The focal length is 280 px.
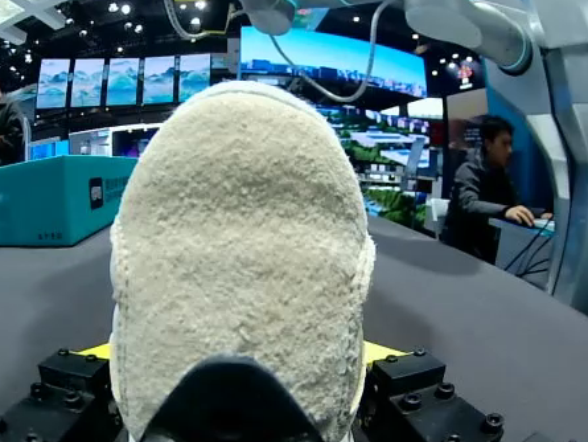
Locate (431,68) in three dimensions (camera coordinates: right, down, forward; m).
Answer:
(2.457, -2.632, 3.896)

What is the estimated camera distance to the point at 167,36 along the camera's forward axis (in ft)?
12.591

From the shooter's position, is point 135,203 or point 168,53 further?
point 168,53

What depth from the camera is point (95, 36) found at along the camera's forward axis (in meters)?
3.284

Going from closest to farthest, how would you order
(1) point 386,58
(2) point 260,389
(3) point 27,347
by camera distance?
(2) point 260,389 < (3) point 27,347 < (1) point 386,58

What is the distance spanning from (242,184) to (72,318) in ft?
0.651

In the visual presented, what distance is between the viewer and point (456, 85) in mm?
3800

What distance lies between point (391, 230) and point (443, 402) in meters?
0.481

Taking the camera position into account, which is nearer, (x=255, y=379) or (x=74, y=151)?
(x=255, y=379)

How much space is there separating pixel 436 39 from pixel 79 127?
17.628 feet

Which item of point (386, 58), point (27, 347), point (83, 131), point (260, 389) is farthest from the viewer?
point (83, 131)

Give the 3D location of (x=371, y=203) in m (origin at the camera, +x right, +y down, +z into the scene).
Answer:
(0.745, -0.174, 2.595)

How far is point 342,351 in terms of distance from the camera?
0.060 metres

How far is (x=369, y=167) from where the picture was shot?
2.515 meters

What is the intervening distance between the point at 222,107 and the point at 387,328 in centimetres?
18.3

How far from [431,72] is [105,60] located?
225.70 inches

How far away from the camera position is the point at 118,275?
0.182 feet

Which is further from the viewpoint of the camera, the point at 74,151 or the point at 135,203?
the point at 74,151

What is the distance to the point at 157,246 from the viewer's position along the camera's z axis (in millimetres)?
57

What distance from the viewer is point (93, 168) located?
0.384 m

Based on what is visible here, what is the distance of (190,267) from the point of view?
0.058 m

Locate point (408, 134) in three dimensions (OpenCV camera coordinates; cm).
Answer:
(112.9, -83.8, 246.5)
